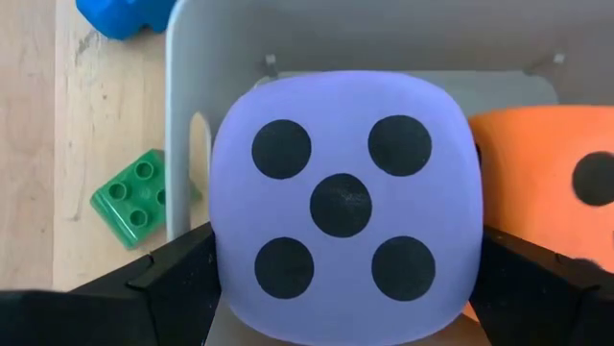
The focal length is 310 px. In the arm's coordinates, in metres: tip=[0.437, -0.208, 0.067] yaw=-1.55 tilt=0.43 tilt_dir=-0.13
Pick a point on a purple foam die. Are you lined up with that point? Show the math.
Purple foam die: at (343, 204)
Spot straight below the gripper: (338, 227)
Gap right in the image ≈ -0.003 m
Gap up in the image ≈ 0.010 m
Image right, in the arm's axes = (cos(yaw), sin(yaw)) = (cos(-1.55), sin(-1.55)) = (0.021, -1.000)
Image up, in the arm's axes = (-sin(yaw), cos(yaw)) = (1.000, 0.021)
Move = gap right × image right + gap up × image up = -0.003 × (0.021, -1.000) + 0.010 × (1.000, 0.021) = (0.010, 0.003) m
Target = tip + move = (0.437, -0.208) + (0.010, 0.003) = (0.447, -0.205) m
Distance to move = √(0.010² + 0.003²) = 0.010 m
Lined up (within 0.02 m)? 0.010 < 0.02, so yes
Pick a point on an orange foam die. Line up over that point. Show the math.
Orange foam die: at (552, 192)
Spot straight below the gripper: (338, 227)
Gap right in the image ≈ 0.062 m
Gap up in the image ≈ 0.013 m
Image right, in the arm's axes = (cos(yaw), sin(yaw)) = (cos(-1.55), sin(-1.55)) = (0.021, -1.000)
Image up, in the arm's axes = (-sin(yaw), cos(yaw)) = (1.000, 0.021)
Move = gap right × image right + gap up × image up = 0.062 × (0.021, -1.000) + 0.013 × (1.000, 0.021) = (0.014, -0.062) m
Target = tip + move = (0.437, -0.208) + (0.014, -0.062) = (0.451, -0.270) m
Distance to move = √(0.014² + (-0.062)²) = 0.064 m
Lined up to begin with (within 0.02 m)? 0.064 ≥ 0.02, so no
